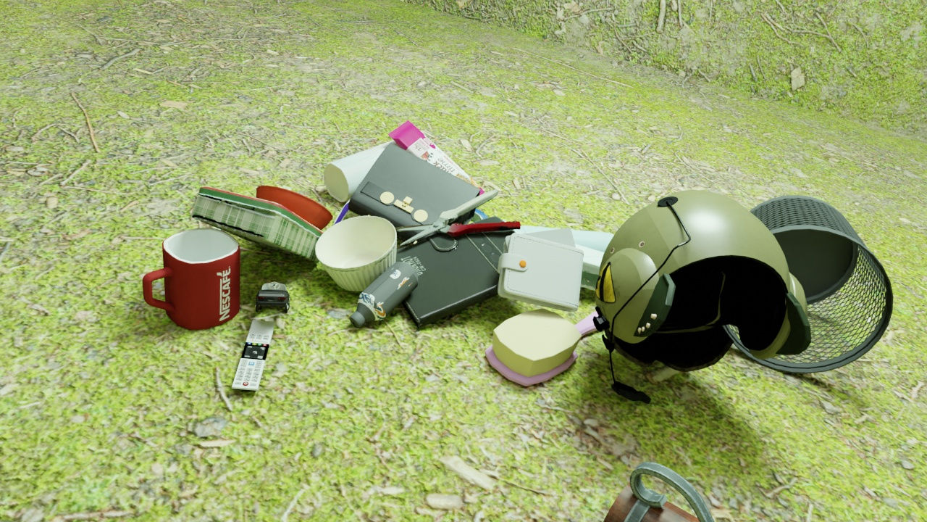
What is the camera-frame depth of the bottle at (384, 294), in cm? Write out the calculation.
Opposite edges: (352, 324), (413, 268)
Actual size across the line of sight ≈ 11.1 cm
Size in pixels = sqrt((413 - 352)^2 + (324 - 268)^2) = 83 px
Focal length ≈ 660 px
Depth = focal length * actual size / size in pixels = 660 * 11.1 / 83 = 88.3 cm
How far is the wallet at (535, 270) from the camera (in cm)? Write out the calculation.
Opposite edges: (497, 270), (582, 270)
Actual size across the line of sight ≈ 11.7 cm
Size in pixels = 582 - 497 = 85 px
Depth = focal length * actual size / size in pixels = 660 * 11.7 / 85 = 90.8 cm
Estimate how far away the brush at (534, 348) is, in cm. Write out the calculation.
Opposite edges: (486, 358), (596, 331)
Actual size across the line of sight ≈ 15.5 cm
Size in pixels = sqrt((596 - 486)^2 + (358 - 331)^2) = 113 px
Depth = focal length * actual size / size in pixels = 660 * 15.5 / 113 = 90.5 cm
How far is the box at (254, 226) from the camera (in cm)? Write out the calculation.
Opposite edges: (198, 191), (322, 233)
Actual size across the line of sight ≈ 17.7 cm
Size in pixels = sqrt((322 - 198)^2 + (233 - 191)^2) = 131 px
Depth = focal length * actual size / size in pixels = 660 * 17.7 / 131 = 89.2 cm
